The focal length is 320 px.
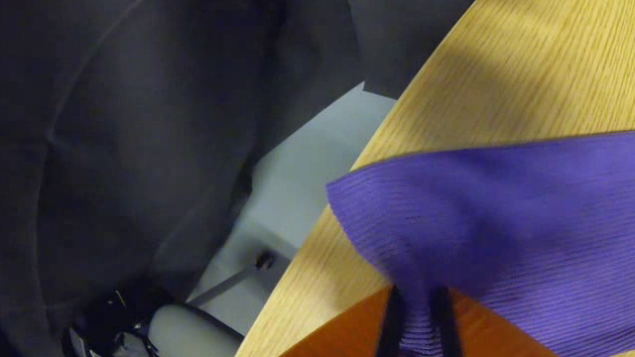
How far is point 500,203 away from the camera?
12.6cm

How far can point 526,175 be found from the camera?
0.122 m

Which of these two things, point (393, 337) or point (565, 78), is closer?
point (393, 337)

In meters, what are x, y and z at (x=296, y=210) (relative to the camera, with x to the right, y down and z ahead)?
(-0.059, 0.095, 0.834)

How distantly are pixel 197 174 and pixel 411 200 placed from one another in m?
0.557

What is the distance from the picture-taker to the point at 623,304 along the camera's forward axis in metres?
0.092

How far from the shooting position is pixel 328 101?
0.848 metres

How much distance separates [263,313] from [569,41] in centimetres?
25.1

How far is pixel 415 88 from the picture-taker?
0.152 metres

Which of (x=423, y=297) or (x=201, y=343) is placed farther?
(x=201, y=343)

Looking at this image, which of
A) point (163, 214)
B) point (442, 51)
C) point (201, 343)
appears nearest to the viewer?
point (442, 51)

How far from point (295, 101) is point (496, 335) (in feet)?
2.489

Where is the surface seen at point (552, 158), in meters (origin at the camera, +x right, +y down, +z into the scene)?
(0.109, -0.010, 0.119)

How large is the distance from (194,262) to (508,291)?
819mm

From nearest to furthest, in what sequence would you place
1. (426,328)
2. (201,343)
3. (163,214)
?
1. (426,328)
2. (201,343)
3. (163,214)

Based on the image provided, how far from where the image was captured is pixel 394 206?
138mm

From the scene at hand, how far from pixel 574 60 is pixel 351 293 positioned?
191 mm

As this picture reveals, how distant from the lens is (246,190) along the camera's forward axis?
33.16 inches

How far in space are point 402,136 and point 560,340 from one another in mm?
144

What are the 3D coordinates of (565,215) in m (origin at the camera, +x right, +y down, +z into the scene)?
(0.114, 0.022, 0.115)

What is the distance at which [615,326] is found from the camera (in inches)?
3.56

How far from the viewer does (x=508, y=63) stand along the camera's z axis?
0.450 feet

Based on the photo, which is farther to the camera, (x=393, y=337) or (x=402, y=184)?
(x=402, y=184)
